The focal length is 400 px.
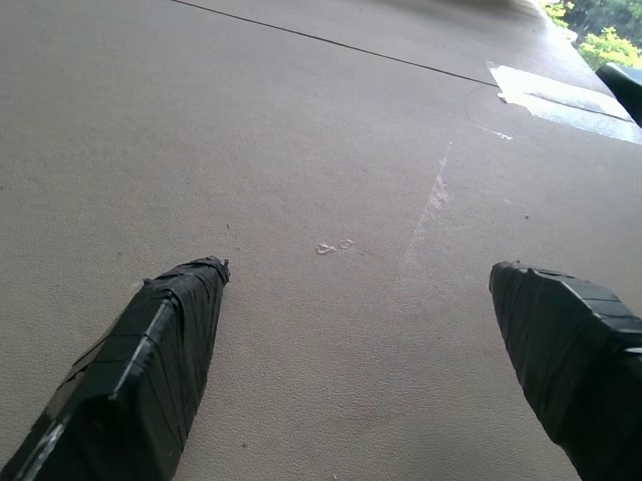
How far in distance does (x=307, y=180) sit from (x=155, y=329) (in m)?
0.10

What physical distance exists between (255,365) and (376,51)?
228 mm

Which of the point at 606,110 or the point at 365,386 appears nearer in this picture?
the point at 365,386

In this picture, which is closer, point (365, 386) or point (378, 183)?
point (365, 386)

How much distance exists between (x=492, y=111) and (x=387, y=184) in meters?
0.12

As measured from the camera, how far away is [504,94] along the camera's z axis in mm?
268

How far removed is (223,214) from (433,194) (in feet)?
0.30

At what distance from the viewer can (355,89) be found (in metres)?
0.21

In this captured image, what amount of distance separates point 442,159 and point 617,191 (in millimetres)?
108

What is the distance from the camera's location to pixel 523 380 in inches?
3.33

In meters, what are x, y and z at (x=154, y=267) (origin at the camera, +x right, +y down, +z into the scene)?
(-0.047, 0.008, 0.114)

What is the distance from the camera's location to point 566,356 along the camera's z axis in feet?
0.23

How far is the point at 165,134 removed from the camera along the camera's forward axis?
0.497 feet

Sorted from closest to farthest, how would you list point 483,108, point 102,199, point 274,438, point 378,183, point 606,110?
point 274,438
point 102,199
point 378,183
point 483,108
point 606,110

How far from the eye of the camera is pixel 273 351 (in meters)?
0.11

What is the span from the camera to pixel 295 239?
0.439 ft

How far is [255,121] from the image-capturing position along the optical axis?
0.562ft

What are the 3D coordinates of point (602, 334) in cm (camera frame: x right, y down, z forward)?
(4.6, 1.5, 6.3)

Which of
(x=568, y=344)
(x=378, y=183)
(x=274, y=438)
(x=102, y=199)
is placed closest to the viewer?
(x=568, y=344)

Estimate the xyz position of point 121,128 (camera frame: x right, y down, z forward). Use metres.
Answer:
(-0.073, -0.042, 0.148)

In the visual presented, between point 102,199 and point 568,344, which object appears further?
point 102,199

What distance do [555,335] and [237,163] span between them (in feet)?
0.39

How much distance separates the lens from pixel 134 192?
0.13 m
